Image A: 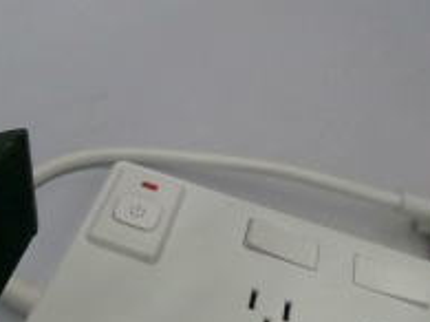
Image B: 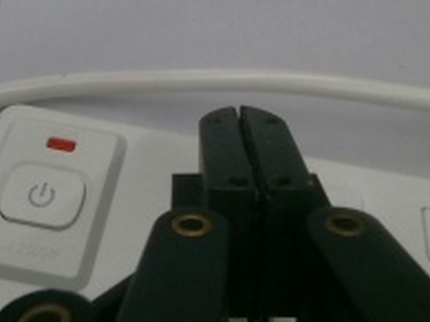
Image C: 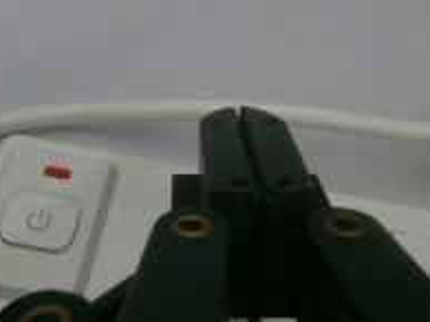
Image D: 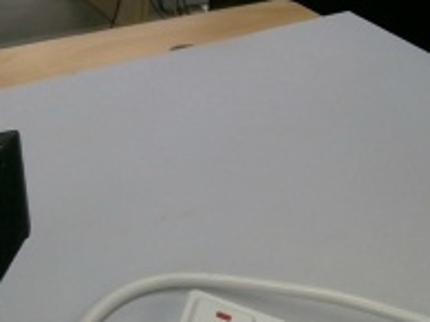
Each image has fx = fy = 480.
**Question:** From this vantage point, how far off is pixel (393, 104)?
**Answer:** I'd estimate 46 cm.

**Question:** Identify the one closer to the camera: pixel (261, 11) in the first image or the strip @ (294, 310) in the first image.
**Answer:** The strip @ (294, 310) in the first image is in front.

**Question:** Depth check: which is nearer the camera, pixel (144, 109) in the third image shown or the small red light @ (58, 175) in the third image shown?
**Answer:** The small red light @ (58, 175) in the third image shown is closest.

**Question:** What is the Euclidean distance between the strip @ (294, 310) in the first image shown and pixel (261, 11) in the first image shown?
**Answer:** It's about 24 cm.

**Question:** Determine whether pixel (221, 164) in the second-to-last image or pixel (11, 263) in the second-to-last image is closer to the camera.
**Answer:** Pretty sure it's pixel (221, 164) in the second-to-last image.

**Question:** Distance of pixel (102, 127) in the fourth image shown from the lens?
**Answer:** 35 cm, roughly.

